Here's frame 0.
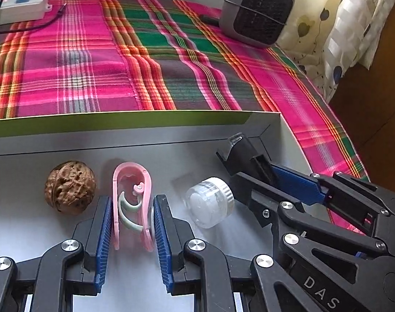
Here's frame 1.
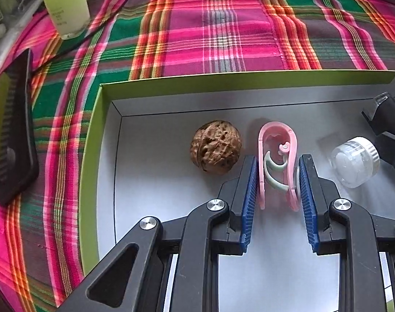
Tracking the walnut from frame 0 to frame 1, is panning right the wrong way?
No
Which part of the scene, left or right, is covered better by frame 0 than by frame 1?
Right
